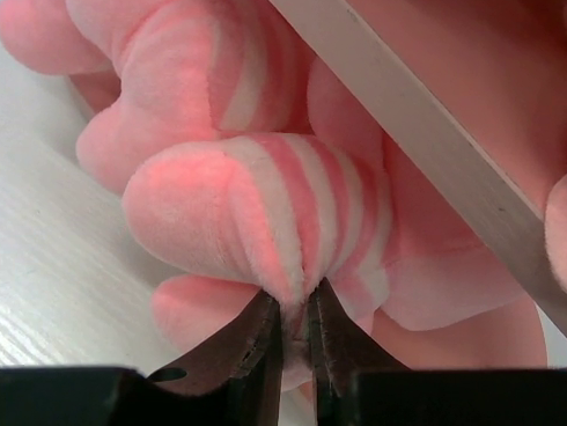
3D distance between the surface at <184, 63> and the surface at <236, 35>: 2.0 cm.
camera range to the surface at <534, 9>: 12.2 cm.
the surface at <236, 35> depth (from camera): 15.9 cm.
the surface at <270, 199>/the surface at <184, 63> closer to camera: The surface at <270, 199>.
true distance the surface at <139, 230> to the surface at <270, 199>: 4.3 cm.
the surface at <260, 170> z-depth: 13.0 cm.
